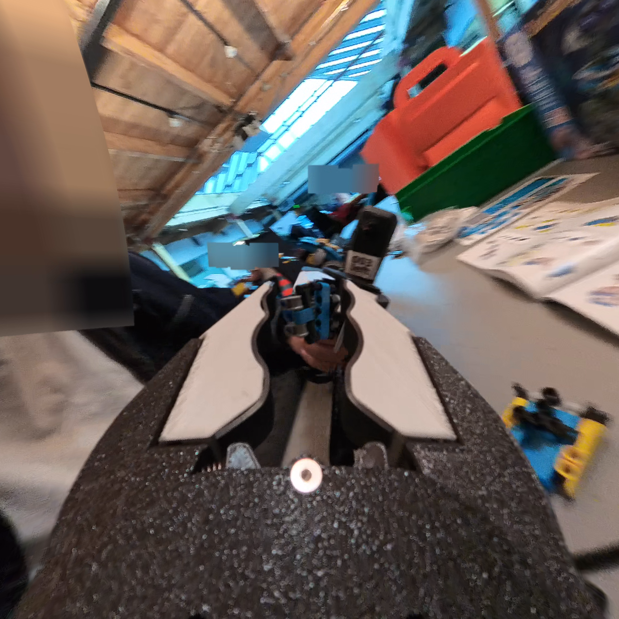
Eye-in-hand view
> In this picture, how far from the camera is the orange case at 442,110 (cm)? Answer in JSON.
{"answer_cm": 63.9}
> How far off is the green bin at 482,164 from whoever took this picture (cm)? Answer in JSON.
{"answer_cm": 49.4}
> Between the small blue-and-yellow toy model at 556,438 and point 351,354, what's closest to the camera? Answer in JSON.
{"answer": "point 351,354"}
> From the small blue-and-yellow toy model at 556,438, how far is the green bin at 482,164 (cm)? Answer in JSON.
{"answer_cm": 53.6}
> Is point 494,214 nearer the camera than point 561,280 is? Answer in JSON.
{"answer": false}
